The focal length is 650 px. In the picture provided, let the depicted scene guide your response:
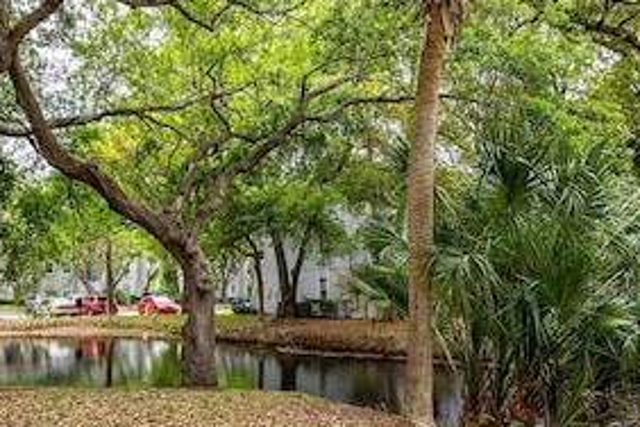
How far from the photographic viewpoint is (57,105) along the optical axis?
11.2m

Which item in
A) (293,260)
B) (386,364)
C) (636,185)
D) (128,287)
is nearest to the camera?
(636,185)

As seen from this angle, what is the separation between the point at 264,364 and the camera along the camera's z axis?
61.1 feet

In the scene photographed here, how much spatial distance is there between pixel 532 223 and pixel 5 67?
21.7 ft

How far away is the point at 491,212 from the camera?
7453 mm

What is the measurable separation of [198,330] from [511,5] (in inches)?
287

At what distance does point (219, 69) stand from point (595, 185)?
6.16 meters

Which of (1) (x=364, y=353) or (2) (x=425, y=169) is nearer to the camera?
(2) (x=425, y=169)

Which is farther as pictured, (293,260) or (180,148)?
(293,260)

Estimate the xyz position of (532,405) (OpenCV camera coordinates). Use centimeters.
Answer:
(241, 222, 739)

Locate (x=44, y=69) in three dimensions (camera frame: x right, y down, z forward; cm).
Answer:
(-466, -237, 1092)

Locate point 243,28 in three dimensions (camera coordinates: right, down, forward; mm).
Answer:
(-1269, -2905, 10807)

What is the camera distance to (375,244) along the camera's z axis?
851 cm

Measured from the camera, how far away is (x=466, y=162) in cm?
1793

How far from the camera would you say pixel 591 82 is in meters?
15.3

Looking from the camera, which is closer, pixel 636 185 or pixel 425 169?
pixel 425 169

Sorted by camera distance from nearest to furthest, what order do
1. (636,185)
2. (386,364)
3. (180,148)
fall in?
(636,185)
(180,148)
(386,364)

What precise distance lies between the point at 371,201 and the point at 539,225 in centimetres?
1402

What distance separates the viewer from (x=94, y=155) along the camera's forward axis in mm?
17569

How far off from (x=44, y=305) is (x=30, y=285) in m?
8.10

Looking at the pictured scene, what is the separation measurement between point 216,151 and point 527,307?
23.2ft

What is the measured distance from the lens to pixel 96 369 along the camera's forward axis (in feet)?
53.0

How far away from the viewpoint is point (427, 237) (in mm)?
7204
